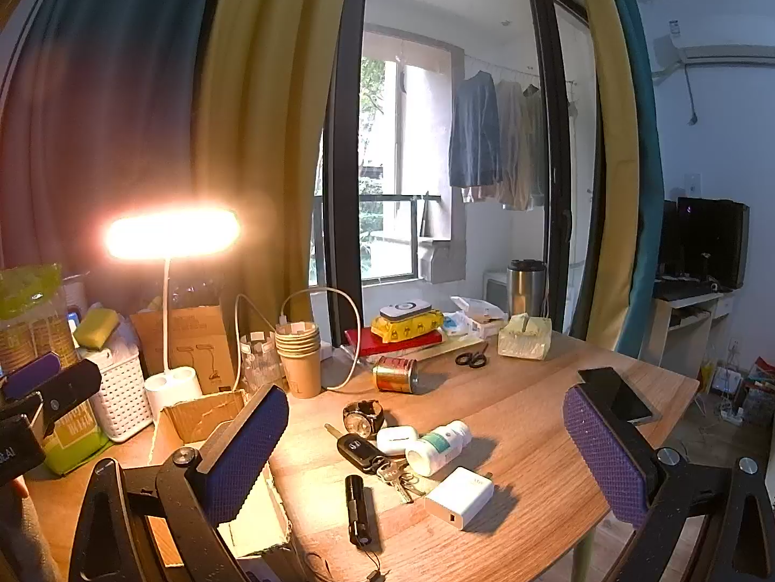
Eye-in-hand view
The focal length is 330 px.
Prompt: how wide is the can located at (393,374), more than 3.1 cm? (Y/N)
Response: Y.

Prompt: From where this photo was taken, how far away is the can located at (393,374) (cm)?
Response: 50.5 cm.

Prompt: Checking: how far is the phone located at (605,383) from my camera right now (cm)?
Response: 47.9 cm.

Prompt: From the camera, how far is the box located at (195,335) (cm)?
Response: 42.3 cm.

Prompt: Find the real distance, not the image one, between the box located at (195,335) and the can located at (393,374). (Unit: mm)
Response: 323 mm.

